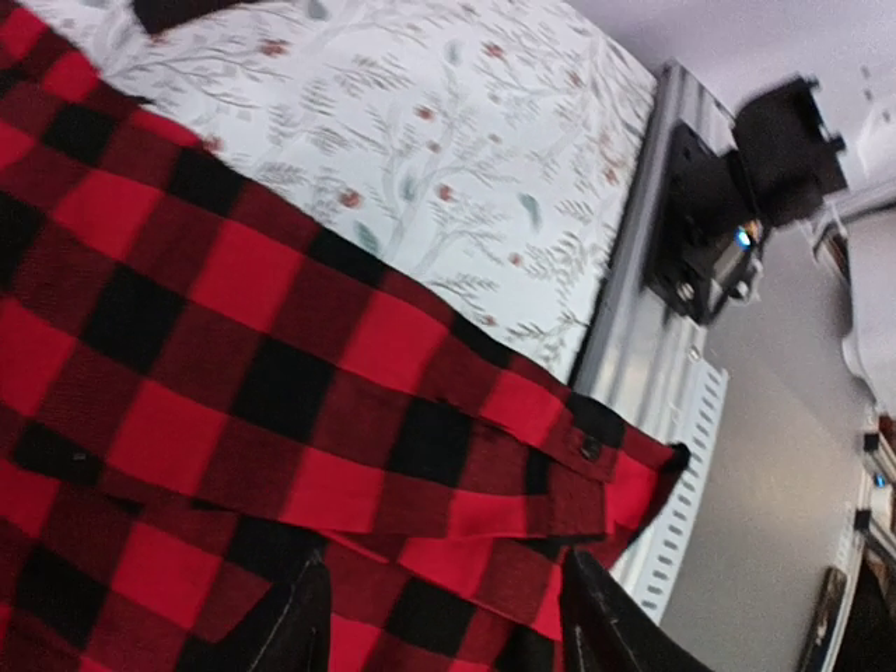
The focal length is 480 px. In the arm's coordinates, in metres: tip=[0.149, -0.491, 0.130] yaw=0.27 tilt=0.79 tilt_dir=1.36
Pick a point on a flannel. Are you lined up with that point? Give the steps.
Flannel: at (234, 398)
Spot straight below the gripper: (336, 505)
Error right in the image ≈ -0.045 m
Error up in the image ≈ 0.045 m
Image right, in the arm's axes = (cos(yaw), sin(yaw)) = (cos(0.27), sin(0.27)) = (0.964, 0.267)
Image up, in the arm's axes = (-sin(yaw), cos(yaw)) = (-0.267, 0.964)
Move = error right × image right + error up × image up = -0.045 × (0.964, 0.267) + 0.045 × (-0.267, 0.964) = (-0.055, 0.031) m
Goal = tip + move = (0.149, -0.491) + (-0.055, 0.031) = (0.094, -0.460) m
Length of the move = √((-0.055)² + 0.031²) = 0.063 m
Lined up (within 0.02 m)? 0.063 ≥ 0.02, so no
